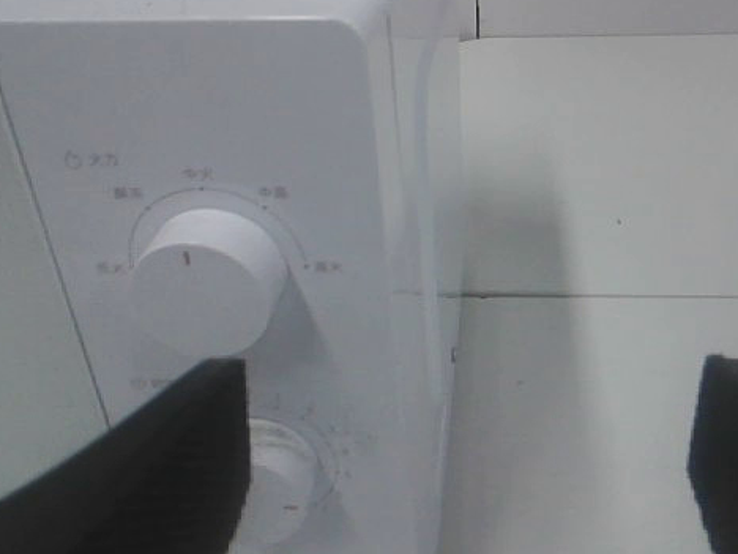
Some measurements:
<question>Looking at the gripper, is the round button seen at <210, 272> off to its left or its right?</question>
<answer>left</answer>
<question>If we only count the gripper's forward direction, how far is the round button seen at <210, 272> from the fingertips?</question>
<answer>8.2 cm</answer>
